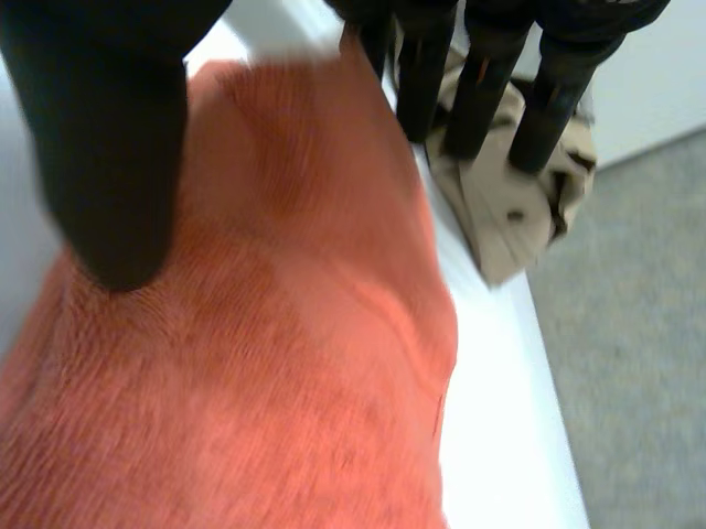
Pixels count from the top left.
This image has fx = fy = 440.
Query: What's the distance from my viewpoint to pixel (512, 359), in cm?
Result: 50
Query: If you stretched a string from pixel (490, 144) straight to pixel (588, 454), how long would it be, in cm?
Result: 48
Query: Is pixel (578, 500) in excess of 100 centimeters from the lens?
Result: No.
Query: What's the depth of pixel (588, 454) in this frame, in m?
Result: 0.60
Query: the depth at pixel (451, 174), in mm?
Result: 449
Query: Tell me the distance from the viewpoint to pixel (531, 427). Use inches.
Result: 19
